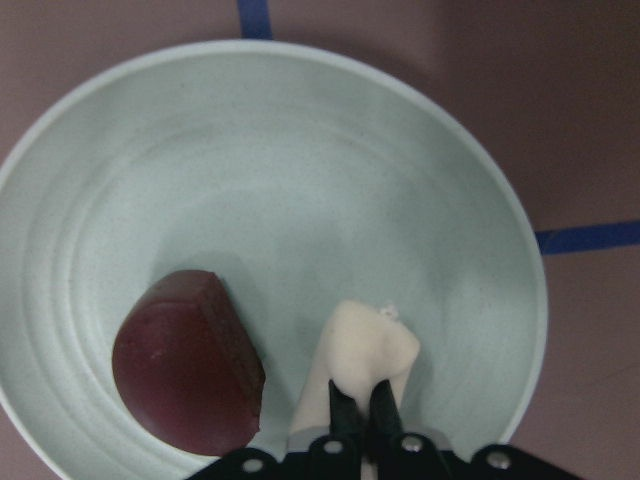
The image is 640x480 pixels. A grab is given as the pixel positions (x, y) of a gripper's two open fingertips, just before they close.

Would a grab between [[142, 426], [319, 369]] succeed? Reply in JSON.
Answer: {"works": true}

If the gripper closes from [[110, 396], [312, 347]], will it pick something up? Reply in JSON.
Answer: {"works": true}

